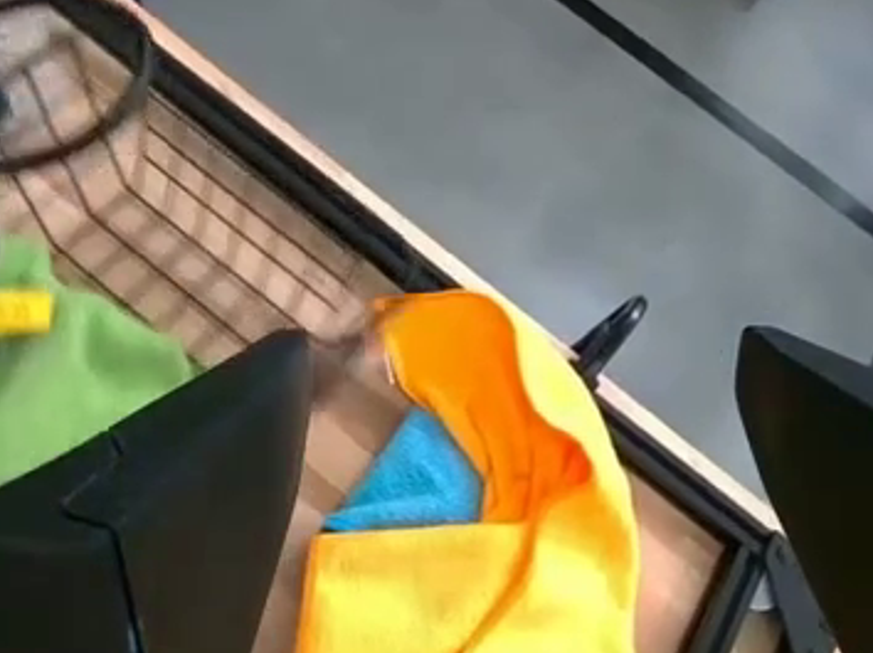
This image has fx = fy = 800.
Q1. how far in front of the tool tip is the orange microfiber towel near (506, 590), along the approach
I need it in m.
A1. 0.225 m.

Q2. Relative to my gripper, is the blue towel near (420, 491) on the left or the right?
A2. Left.

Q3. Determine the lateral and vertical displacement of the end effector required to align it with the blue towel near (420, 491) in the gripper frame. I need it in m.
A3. Left: 0.031 m, then down: 0.240 m.

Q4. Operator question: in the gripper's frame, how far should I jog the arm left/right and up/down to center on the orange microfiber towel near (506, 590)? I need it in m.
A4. Right: 0.015 m, then down: 0.266 m.

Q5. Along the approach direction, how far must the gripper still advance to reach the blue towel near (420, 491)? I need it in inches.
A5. 10.7 in.

